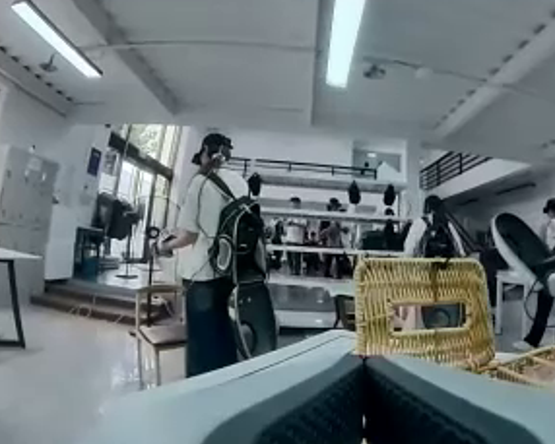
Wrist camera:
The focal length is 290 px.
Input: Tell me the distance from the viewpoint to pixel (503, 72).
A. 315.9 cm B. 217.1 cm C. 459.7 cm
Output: B
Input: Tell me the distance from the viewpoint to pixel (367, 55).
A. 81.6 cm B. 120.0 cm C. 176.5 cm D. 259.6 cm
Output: D
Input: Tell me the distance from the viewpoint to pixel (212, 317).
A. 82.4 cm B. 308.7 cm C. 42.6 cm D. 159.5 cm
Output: D
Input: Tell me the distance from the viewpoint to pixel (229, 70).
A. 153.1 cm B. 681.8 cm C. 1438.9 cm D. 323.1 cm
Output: D
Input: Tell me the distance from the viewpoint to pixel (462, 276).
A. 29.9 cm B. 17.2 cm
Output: A
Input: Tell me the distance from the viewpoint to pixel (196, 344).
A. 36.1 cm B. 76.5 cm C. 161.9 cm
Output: C
